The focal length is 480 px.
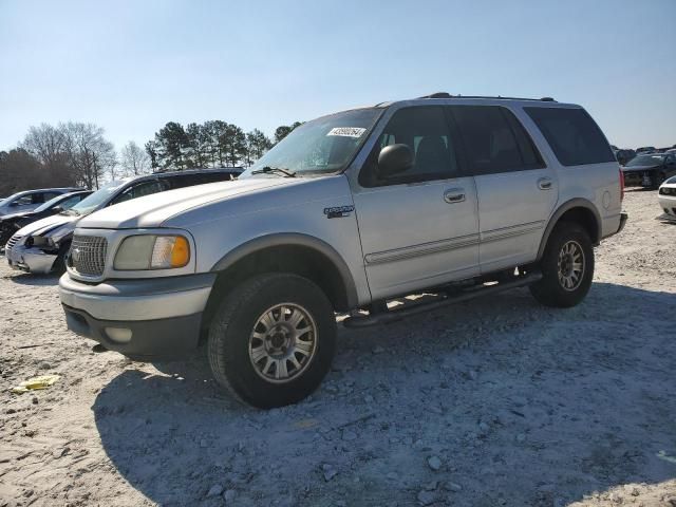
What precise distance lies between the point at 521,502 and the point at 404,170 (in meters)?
2.24

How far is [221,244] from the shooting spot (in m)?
2.96

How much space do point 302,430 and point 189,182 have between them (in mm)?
6930

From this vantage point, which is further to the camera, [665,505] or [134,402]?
[134,402]

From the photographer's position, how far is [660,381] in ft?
11.0

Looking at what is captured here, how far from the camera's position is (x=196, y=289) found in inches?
114

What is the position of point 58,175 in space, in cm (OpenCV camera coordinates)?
(-4148, -1153, 7200)

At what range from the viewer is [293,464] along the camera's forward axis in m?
2.60

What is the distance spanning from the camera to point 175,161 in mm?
66250

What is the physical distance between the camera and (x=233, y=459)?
2.67m

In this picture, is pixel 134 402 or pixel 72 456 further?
pixel 134 402

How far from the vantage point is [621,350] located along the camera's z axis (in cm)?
394

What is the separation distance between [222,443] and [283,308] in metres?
0.88

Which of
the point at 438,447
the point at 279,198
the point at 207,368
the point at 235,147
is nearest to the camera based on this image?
the point at 438,447

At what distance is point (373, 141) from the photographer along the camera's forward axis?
12.1 ft

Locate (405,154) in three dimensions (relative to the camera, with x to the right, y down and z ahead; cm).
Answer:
(48, -71, 347)

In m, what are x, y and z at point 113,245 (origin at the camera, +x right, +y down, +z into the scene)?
(-1.38, -0.05, 2.99)

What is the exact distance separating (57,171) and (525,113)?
81.3m

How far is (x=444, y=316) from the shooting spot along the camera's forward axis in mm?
5086

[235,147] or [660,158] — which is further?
[235,147]

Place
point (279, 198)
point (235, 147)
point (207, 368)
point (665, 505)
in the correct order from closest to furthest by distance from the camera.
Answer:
point (665, 505)
point (279, 198)
point (207, 368)
point (235, 147)

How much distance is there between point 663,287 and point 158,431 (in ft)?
18.5

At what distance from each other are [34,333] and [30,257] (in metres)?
4.16
